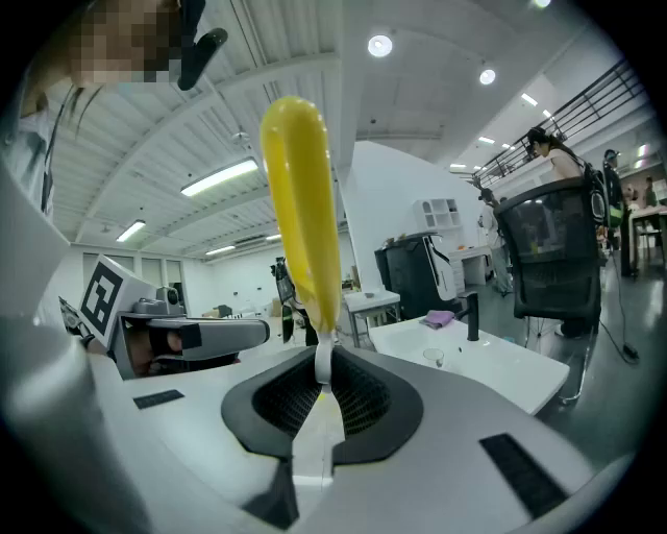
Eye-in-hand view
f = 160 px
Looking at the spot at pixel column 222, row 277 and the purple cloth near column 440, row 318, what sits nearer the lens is the purple cloth near column 440, row 318.
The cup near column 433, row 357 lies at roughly 46 centimetres from the camera.
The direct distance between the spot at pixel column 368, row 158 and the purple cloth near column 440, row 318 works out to 343 centimetres.
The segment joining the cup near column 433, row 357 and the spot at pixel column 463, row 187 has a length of 430 centimetres.
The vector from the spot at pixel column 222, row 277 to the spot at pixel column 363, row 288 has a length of 449 centimetres.
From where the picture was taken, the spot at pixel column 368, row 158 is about 290 centimetres away.
